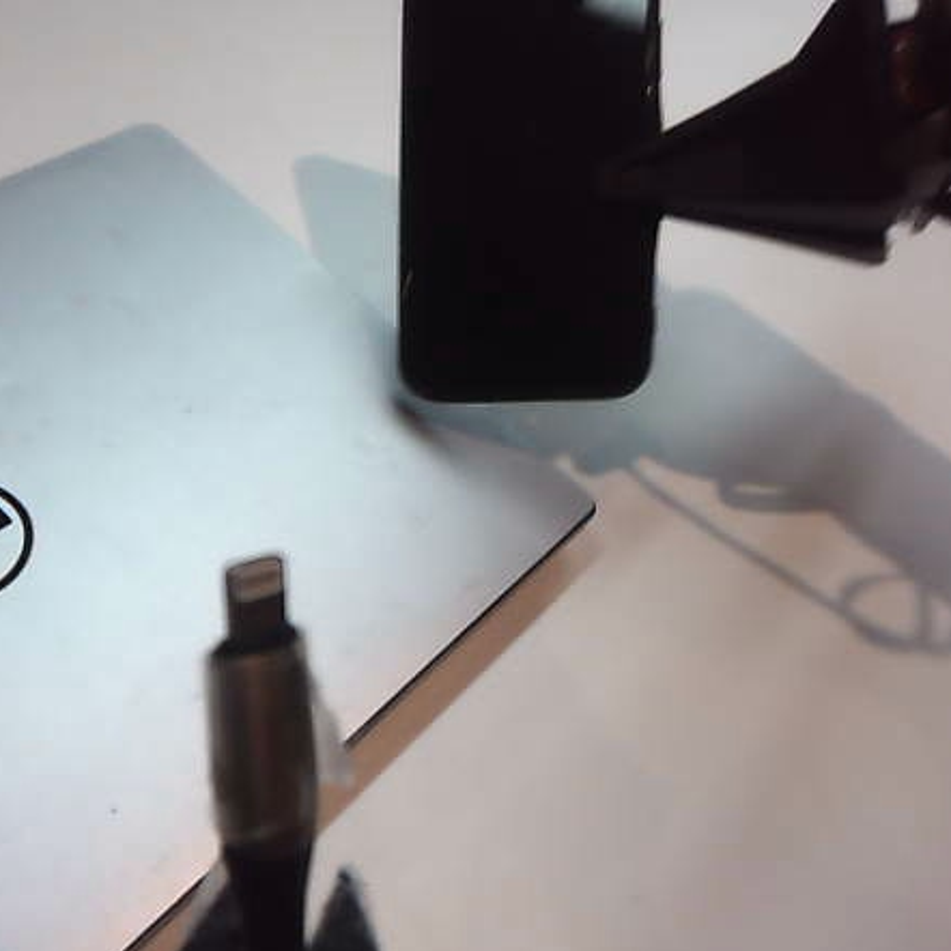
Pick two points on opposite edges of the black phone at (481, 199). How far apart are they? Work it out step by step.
True size ≈ 6.4 cm
Opposite edges: (400, 198), (611, 202)
Size in the image = sqrt((611 - 400)^2 + (202 - 198)^2) = 211 px
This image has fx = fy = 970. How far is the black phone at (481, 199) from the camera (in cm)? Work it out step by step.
Depth = focal length * true size / size in the image = 970 * 6.4 / 211 = 29.4 cm
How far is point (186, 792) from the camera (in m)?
0.244
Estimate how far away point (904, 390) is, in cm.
41.0
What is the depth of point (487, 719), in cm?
29.0
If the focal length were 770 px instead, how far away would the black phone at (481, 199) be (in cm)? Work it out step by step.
Depth = focal length * true size / size in the image = 770 * 6.4 / 211 = 23.4 cm
